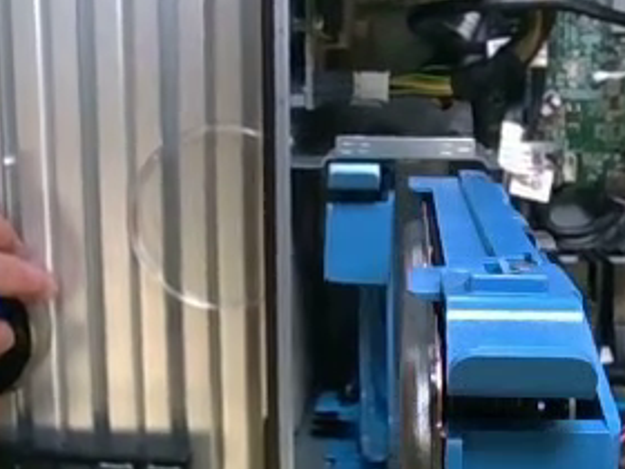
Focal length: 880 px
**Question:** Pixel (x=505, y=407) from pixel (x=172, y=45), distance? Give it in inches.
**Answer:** About 14.8 inches

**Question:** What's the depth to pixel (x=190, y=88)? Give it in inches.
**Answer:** About 17.6 inches

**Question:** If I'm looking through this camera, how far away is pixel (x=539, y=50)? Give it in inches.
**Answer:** About 13.0 inches

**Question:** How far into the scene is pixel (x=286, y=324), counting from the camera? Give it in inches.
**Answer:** About 10.8 inches

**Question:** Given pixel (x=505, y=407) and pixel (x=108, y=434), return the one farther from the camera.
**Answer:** Pixel (x=108, y=434)

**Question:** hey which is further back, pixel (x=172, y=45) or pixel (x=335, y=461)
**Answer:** Pixel (x=172, y=45)

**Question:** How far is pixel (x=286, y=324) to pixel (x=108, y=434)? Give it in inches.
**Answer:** About 9.5 inches

